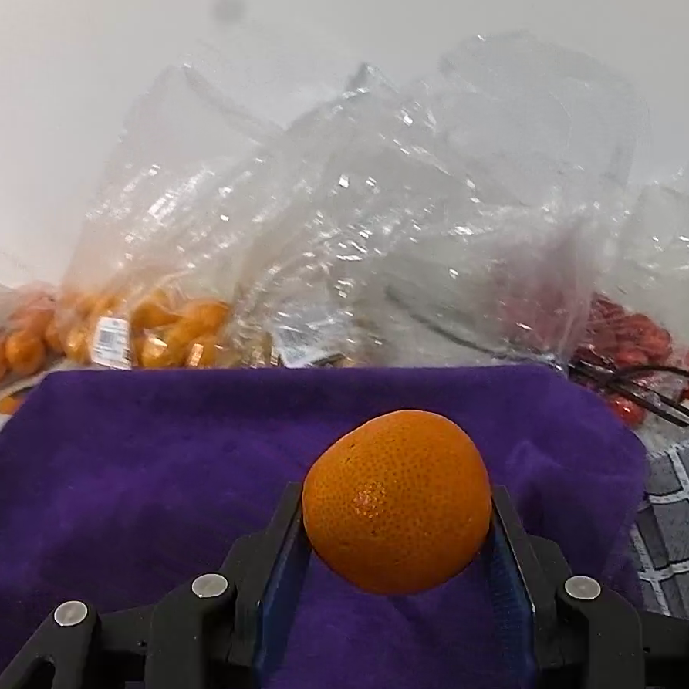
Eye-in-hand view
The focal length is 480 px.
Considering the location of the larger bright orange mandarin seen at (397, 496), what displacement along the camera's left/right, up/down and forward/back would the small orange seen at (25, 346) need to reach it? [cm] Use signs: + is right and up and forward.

(+32.7, -4.9, -23.5)

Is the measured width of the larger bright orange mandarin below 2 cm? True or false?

False

